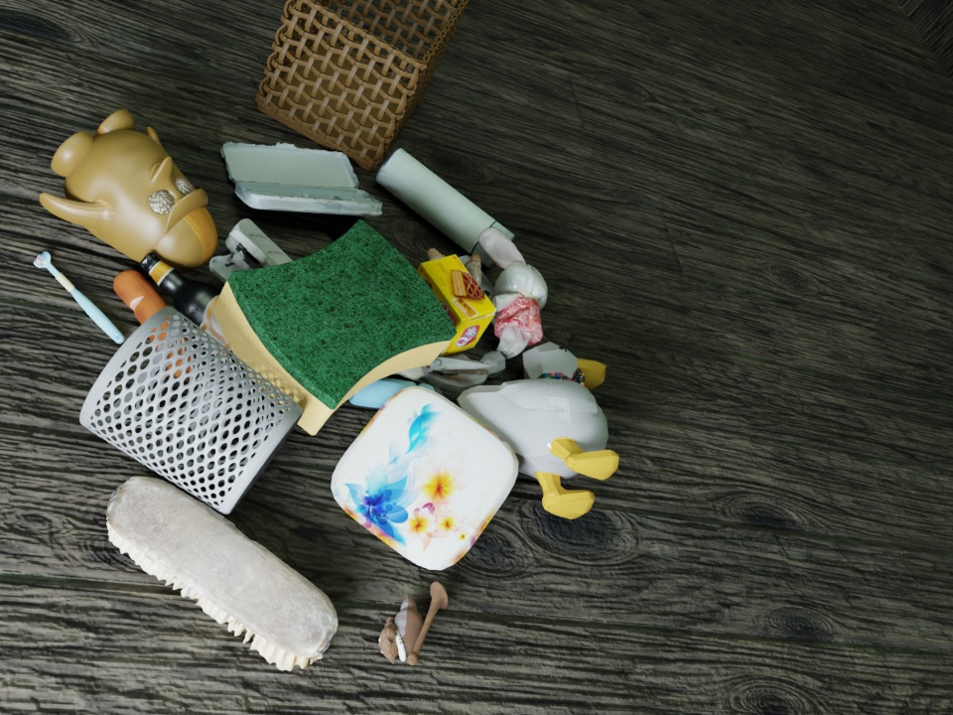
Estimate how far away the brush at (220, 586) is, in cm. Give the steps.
Edge pixels: (113, 493), (326, 648)
True size across the view ≈ 27.2 cm
Size in pixels = sqrt((326 - 113)^2 + (648 - 493)^2) = 263 px
Focal length ≈ 910 px
Distance from the camera = focal length * true size / size in pixels = 910 * 27.2 / 263 = 94.1 cm
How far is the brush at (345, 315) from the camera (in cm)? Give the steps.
Edge pixels: (251, 368), (415, 267)
True size across the view ≈ 23.3 cm
Size in pixels = sqrt((415 - 251)^2 + (368 - 267)^2) = 193 px
Distance from the camera = focal length * true size / size in pixels = 910 * 23.3 / 193 = 109.9 cm
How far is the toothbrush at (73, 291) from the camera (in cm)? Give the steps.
Edge pixels: (37, 255), (124, 339)
True size across the view ≈ 14.5 cm
Size in pixels = sqrt((124 - 37)^2 + (339 - 255)^2) = 121 px
Distance from the camera = focal length * true size / size in pixels = 910 * 14.5 / 121 = 109.0 cm
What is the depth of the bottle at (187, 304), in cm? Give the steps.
Edge pixels: (148, 254), (224, 344)
True size across the view ≈ 14.4 cm
Size in pixels = sqrt((224 - 148)^2 + (344 - 254)^2) = 118 px
Distance from the camera = focal length * true size / size in pixels = 910 * 14.4 / 118 = 111.1 cm
